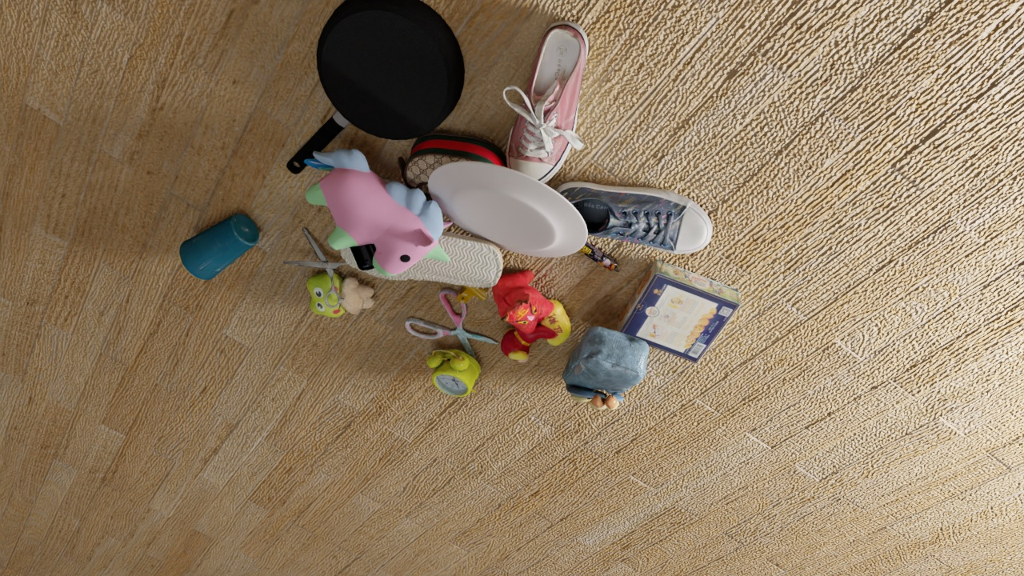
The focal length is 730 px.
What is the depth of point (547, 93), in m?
0.933
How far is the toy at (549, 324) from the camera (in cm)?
123.6
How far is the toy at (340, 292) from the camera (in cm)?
127.5
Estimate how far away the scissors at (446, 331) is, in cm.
130.1
